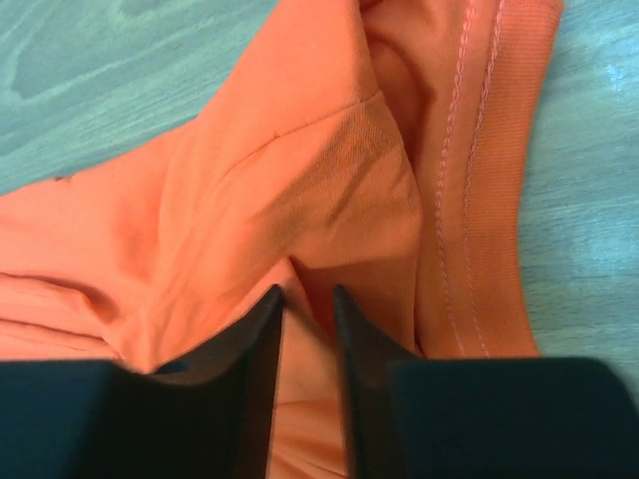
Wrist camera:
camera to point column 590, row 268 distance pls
~123 millimetres
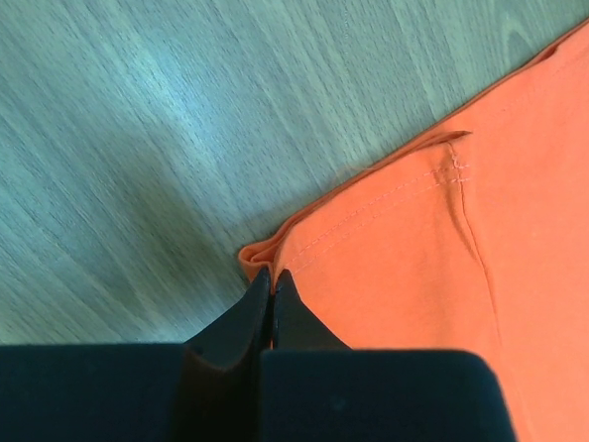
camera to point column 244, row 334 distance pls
~85 millimetres
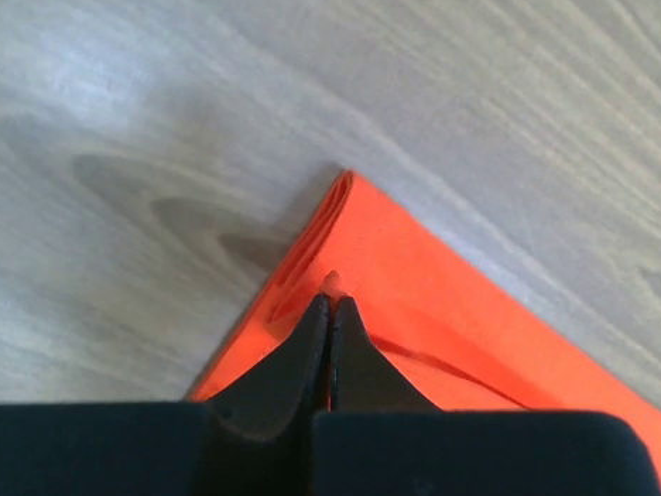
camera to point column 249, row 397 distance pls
~81 millimetres
